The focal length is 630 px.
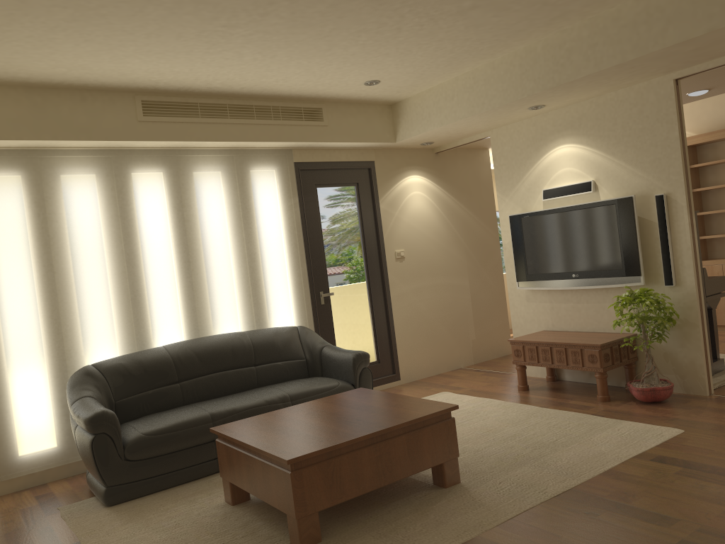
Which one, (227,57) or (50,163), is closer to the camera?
(227,57)

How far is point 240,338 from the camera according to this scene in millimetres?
5465

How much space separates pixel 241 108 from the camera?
5.79 m

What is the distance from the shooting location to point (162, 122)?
5226mm

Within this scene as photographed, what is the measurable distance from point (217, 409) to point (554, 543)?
261cm

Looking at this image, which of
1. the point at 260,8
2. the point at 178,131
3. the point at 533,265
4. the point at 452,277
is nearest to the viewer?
the point at 260,8

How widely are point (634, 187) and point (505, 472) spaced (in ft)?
9.26

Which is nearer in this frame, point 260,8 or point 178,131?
point 260,8

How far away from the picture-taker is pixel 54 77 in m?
4.54

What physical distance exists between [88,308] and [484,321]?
4547mm

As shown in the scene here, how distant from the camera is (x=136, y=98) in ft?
16.8

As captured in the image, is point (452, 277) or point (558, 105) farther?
point (452, 277)

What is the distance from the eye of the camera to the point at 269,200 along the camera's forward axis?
607 centimetres

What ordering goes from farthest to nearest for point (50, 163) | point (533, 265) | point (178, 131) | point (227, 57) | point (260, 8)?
point (533, 265)
point (178, 131)
point (50, 163)
point (227, 57)
point (260, 8)

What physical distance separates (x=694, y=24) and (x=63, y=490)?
5.45 m

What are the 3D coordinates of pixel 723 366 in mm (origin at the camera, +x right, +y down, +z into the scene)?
(3309, 865, 5748)

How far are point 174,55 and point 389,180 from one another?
10.1 ft

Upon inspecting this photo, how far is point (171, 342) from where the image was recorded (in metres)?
5.46

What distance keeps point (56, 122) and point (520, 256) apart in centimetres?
431

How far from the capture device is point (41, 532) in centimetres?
388

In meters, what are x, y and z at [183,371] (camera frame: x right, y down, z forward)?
(-1.45, 0.80, 5.08)

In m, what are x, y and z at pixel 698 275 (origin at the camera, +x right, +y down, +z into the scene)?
(2.71, 0.03, 5.07)

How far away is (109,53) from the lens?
4196mm
